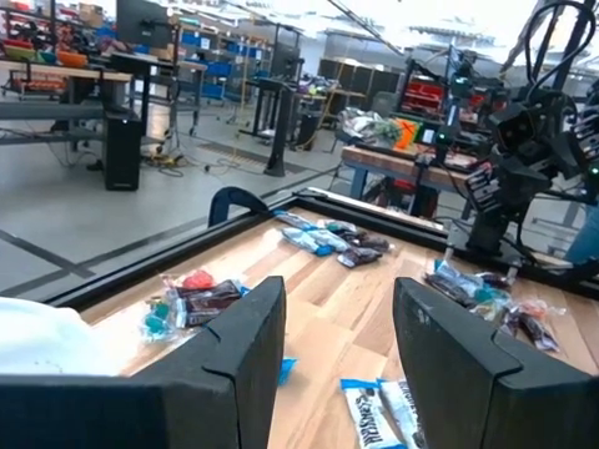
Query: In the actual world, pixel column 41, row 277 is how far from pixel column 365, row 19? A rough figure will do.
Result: 4.3 m.
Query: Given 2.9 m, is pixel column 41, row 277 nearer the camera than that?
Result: Yes.
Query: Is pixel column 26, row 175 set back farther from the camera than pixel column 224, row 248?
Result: Yes.
